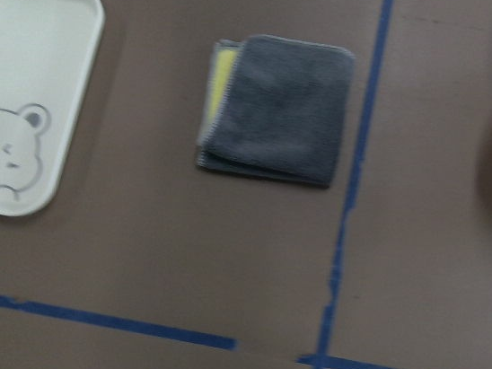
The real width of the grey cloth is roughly 5 in.
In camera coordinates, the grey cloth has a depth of 14 in.
